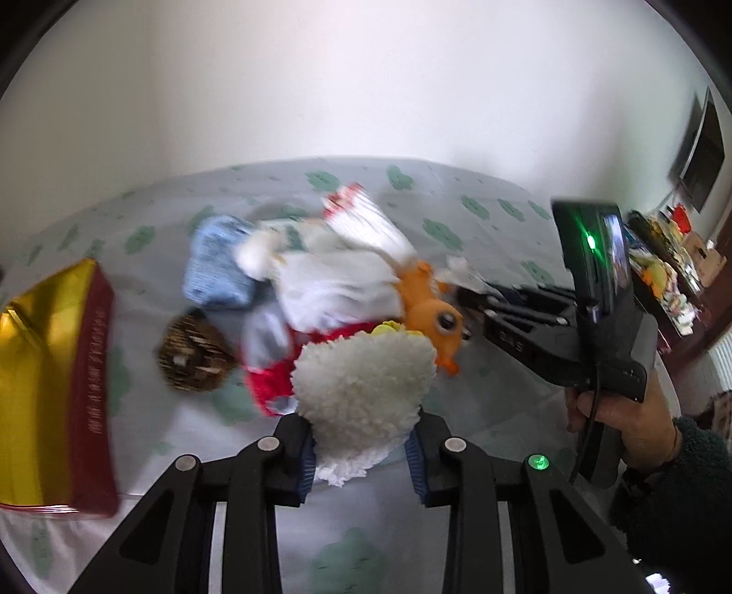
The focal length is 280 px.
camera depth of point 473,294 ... 21.4 cm
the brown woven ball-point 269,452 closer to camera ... Point 269,452
